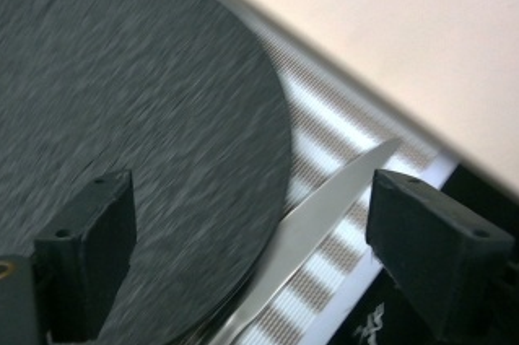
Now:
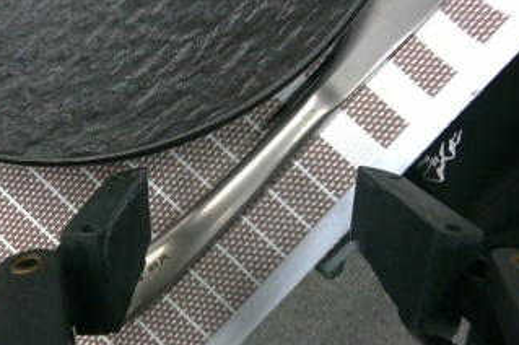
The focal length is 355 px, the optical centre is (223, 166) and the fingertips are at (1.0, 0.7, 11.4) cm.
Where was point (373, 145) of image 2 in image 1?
out of view
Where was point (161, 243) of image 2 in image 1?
out of view
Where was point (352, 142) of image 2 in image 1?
out of view
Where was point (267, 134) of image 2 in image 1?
[199, 344]
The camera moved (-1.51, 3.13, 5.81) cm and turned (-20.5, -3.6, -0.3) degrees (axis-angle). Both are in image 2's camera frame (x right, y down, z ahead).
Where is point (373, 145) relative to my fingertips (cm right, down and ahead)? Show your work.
In image 1: out of view, so can't triangulate
Estimated depth ≈ 11.9 cm
Right of the camera = (x - centre x) · depth / focal length = (373 - 223) · 11.9 / 355 = 5.0 cm
Down from the camera = (y - centre y) · depth / focal length = (145 - 166) · 11.9 / 355 = -0.7 cm
Offset = (right, down, depth) - fingertips = (5.0, -0.7, 11.9) - (1.0, 0.7, 11.4) = (4.0, -1.4, 0.5) cm
Is that point where the fingertips would close? maybe
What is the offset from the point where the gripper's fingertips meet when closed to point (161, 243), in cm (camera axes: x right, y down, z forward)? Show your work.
In image 1: out of view, so can't triangulate
Estimated depth ≈ 11.9 cm
Right of the camera = (x - centre x) · depth / focal length = (161 - 223) · 11.9 / 355 = -2.1 cm
Down from the camera = (y - centre y) · depth / focal length = (243 - 166) · 11.9 / 355 = 2.6 cm
Offset = (right, down, depth) - fingertips = (-2.1, 2.6, 11.9) - (1.0, 0.7, 11.4) = (-3.1, 1.9, 0.5) cm
Is that point where the fingertips would close? no
